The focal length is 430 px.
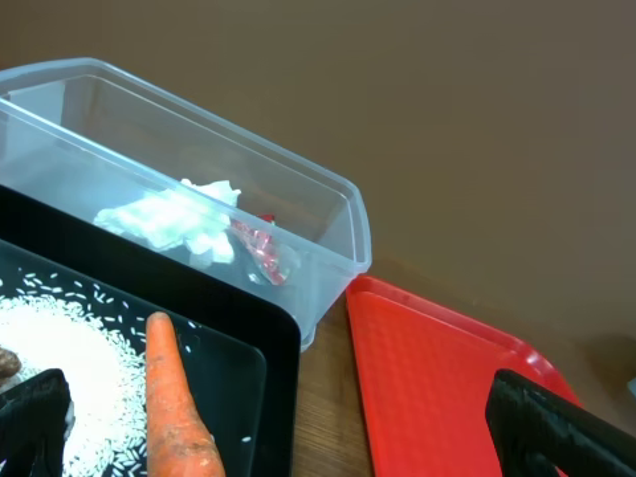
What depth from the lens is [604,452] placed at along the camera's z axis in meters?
0.066

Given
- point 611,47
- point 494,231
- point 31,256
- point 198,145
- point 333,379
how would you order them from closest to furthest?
point 31,256
point 333,379
point 198,145
point 611,47
point 494,231

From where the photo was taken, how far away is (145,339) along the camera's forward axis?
0.976 feet

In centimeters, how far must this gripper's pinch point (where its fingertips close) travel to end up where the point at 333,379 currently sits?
28.8

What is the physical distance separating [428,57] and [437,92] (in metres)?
0.043

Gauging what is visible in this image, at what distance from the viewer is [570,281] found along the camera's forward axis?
0.663 metres

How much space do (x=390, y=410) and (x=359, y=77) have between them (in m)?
0.388

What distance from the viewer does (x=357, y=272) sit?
32.4 cm

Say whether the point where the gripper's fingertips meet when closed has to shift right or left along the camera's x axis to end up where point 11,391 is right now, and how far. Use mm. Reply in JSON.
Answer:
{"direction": "left", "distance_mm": 48}

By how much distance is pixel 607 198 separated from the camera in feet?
1.972

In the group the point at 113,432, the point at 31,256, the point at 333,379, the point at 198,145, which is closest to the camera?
the point at 113,432

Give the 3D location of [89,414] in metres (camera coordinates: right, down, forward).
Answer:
(-0.131, 0.101, 0.235)

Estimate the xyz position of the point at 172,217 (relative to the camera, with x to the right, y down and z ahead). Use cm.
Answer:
(-10.7, -1.5, 30.9)

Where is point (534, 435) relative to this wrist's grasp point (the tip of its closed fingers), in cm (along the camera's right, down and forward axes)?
(4.8, 0.2, -1.3)

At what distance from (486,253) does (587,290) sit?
0.165 m

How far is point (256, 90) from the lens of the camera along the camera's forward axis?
555 millimetres

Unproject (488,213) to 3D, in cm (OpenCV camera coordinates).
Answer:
(23.6, -3.4, 62.0)

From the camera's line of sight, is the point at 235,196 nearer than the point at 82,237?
No

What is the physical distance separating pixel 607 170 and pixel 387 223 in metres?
0.286

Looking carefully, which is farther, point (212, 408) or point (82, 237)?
point (82, 237)

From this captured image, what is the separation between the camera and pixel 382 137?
1.890 feet

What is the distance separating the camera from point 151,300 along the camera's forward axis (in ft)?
1.080

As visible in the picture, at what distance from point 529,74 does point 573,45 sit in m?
0.052

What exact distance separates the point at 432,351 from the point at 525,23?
387mm

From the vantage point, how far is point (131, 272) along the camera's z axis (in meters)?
0.322

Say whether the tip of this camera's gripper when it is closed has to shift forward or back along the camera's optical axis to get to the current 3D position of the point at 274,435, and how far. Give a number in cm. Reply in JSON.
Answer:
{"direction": "forward", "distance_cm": 17.0}

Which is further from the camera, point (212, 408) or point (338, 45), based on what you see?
point (338, 45)
